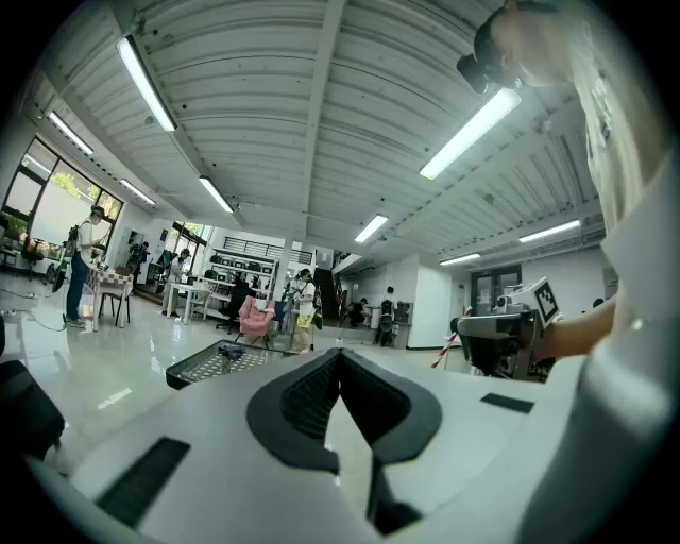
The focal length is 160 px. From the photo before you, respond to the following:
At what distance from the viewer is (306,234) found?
14.944 ft

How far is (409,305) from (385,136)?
161.48 inches

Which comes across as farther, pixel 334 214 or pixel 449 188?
pixel 334 214

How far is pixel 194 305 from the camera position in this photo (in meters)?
3.344

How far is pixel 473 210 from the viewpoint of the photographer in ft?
7.520

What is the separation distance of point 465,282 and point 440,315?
1804 millimetres

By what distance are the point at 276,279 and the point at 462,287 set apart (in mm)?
6124

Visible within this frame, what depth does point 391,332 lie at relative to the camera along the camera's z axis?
4.362 metres

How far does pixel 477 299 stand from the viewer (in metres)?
4.633

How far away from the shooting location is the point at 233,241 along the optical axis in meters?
5.889

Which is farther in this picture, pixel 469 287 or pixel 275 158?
pixel 469 287

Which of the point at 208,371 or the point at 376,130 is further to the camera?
the point at 376,130

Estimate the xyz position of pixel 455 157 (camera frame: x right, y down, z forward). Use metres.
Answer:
(1.101, -1.086, 1.145)

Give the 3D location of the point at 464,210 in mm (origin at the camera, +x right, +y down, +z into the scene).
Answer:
(2251, -1091, 2367)

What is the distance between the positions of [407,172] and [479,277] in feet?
16.906

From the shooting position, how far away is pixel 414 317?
13.746ft

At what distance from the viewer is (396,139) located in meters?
1.476

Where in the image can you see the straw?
[445,347]
